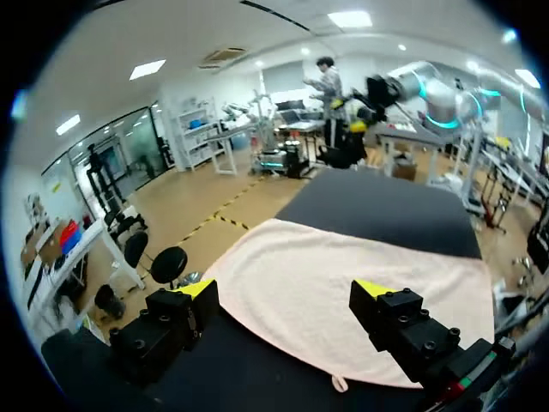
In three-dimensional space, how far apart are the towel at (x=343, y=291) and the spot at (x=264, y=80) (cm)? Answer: 503.1 cm
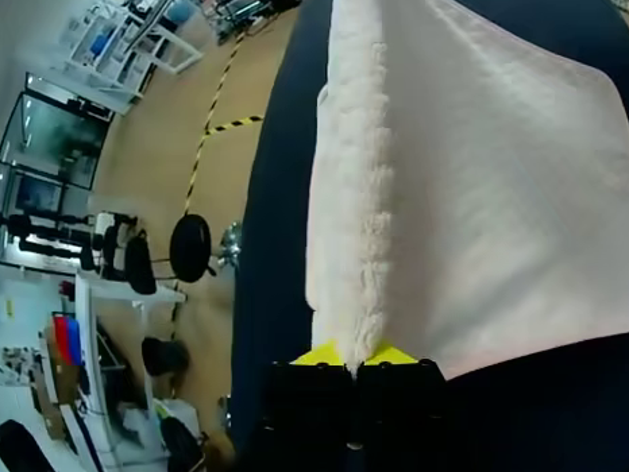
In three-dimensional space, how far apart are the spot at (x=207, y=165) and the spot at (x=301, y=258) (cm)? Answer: 160.5 cm
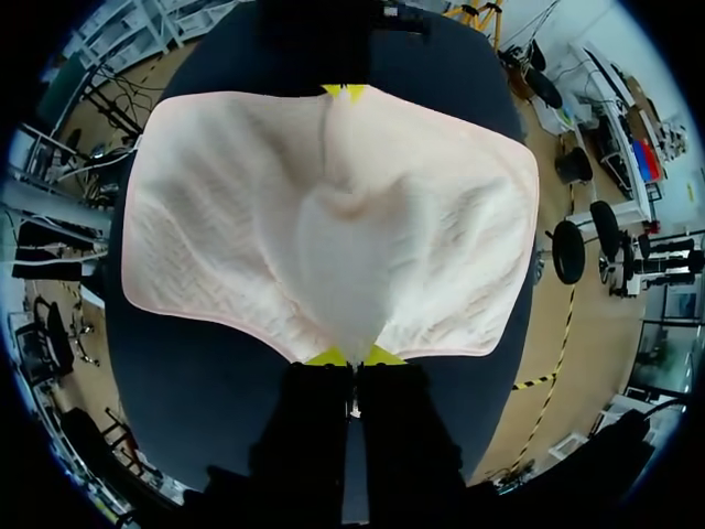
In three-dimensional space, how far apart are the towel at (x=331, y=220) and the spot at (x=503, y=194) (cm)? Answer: 23.4 cm
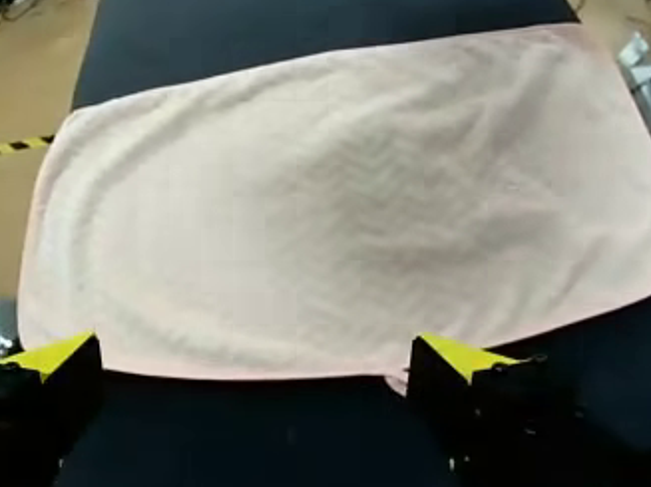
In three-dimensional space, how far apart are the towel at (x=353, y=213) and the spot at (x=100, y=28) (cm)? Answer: 44.6 cm
